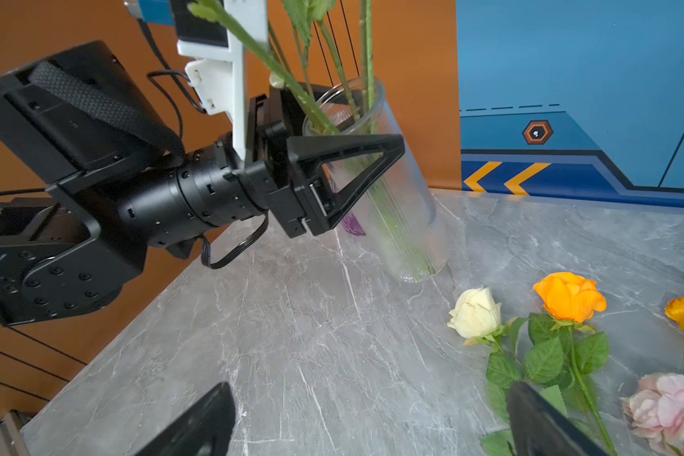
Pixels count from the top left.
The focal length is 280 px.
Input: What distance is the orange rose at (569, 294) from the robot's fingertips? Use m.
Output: About 0.352 meters.
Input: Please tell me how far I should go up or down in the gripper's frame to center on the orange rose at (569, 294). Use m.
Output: Down 0.126 meters.
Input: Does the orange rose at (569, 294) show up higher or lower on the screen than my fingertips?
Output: Higher.
